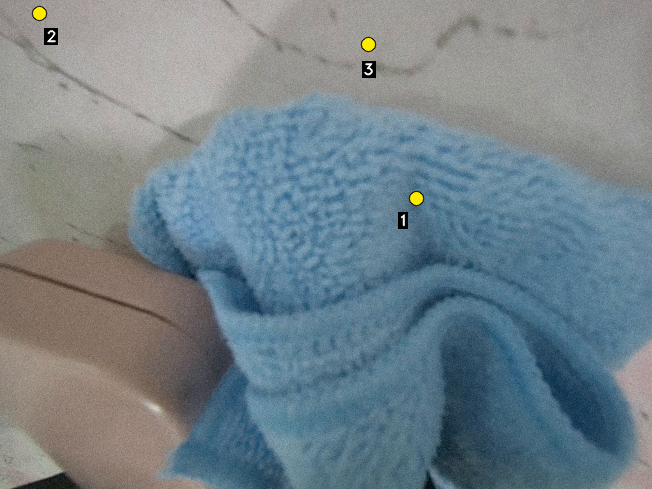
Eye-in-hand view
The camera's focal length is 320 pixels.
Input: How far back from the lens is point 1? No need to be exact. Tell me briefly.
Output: Depth: 6 cm.
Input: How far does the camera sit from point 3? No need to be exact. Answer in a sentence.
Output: The camera is 7 cm from point 3.
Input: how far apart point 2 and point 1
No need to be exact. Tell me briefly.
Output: About 10 cm apart.
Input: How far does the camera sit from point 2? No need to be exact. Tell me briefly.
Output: Roughly 9 cm.
